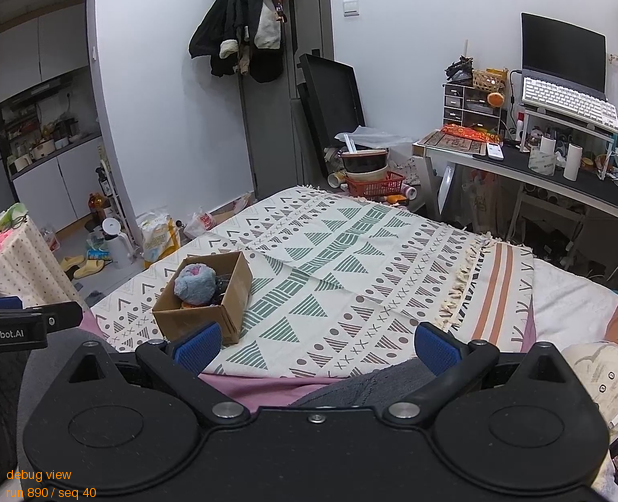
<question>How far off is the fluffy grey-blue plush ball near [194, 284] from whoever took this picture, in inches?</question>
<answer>23.2</answer>
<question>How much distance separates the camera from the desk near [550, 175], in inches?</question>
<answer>22.9</answer>
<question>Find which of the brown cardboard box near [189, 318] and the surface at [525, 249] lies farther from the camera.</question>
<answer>surface at [525, 249]</answer>
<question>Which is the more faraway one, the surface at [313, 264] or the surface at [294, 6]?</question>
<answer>surface at [294, 6]</answer>
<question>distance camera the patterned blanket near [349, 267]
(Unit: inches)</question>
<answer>27.3</answer>
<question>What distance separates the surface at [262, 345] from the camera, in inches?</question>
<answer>20.8</answer>
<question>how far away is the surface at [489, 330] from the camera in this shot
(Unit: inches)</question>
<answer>18.7</answer>
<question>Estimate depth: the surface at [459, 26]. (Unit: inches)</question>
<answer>31.6</answer>
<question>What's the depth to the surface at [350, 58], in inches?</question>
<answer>47.5</answer>
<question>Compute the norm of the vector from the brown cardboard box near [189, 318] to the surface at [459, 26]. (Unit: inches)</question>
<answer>51.0</answer>
